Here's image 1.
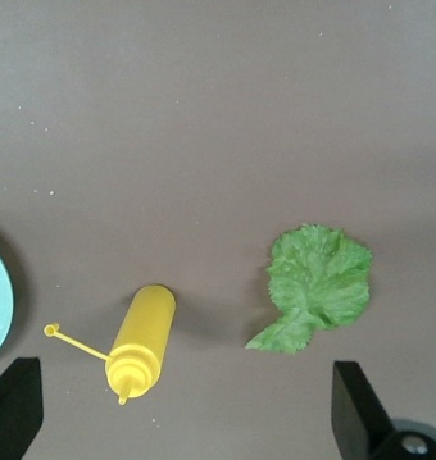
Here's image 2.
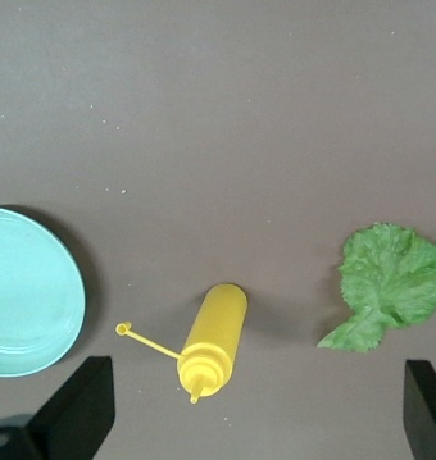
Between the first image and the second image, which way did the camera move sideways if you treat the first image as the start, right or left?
Left
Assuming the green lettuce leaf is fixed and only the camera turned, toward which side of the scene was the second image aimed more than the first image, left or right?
Left
